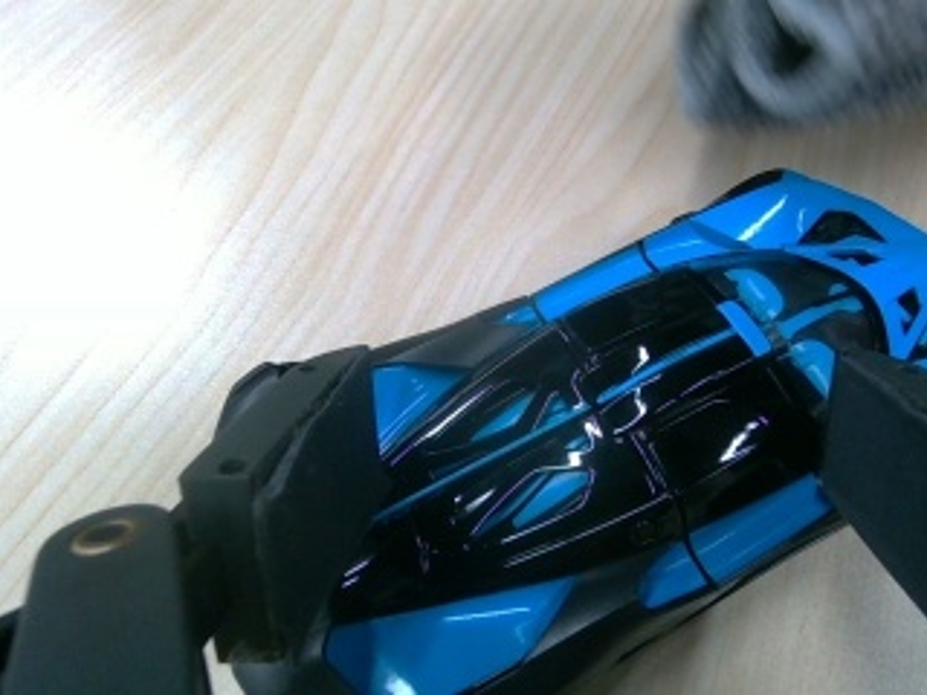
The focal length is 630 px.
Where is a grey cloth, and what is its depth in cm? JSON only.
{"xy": [789, 62], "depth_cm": 13.9}
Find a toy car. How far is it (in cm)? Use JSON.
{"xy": [601, 424], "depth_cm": 9.1}
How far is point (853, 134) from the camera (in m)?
0.176
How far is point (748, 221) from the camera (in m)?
0.121
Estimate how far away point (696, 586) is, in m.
0.088
